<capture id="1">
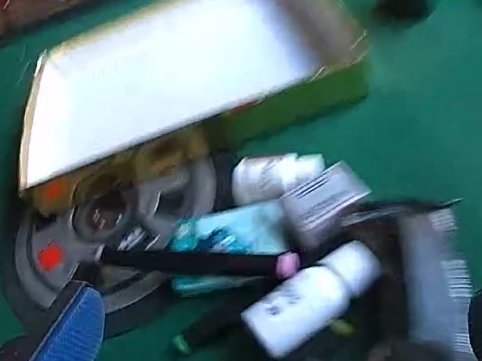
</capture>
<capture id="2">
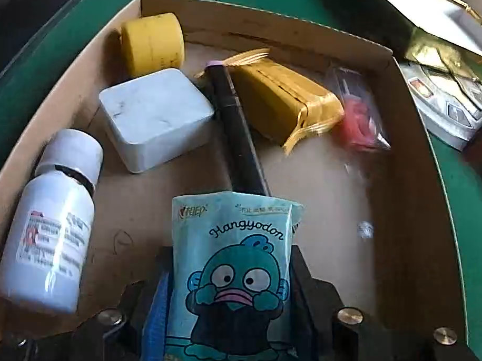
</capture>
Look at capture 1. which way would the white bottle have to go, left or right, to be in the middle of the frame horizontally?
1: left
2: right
1
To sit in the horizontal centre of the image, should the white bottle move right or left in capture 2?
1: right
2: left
1
